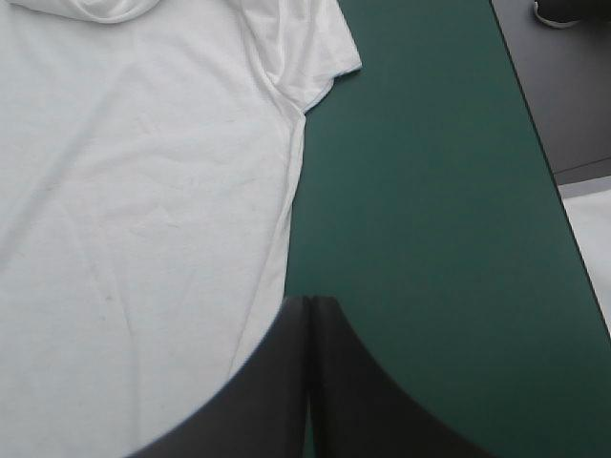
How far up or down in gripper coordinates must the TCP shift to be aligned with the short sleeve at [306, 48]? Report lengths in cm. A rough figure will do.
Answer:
The TCP, moving up or down in gripper coordinates to center on the short sleeve at [306, 48], needs to go 6 centimeters up.
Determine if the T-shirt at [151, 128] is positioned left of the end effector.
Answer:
yes
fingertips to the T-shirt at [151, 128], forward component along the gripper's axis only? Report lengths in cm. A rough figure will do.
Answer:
The fingertips would draw level with the T-shirt at [151, 128] after a forward move of 27 centimeters.
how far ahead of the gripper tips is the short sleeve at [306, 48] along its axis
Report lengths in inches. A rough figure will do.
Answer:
The forward offset of the short sleeve at [306, 48] from the gripper's fingertips along the gripper's axis is 12 inches.
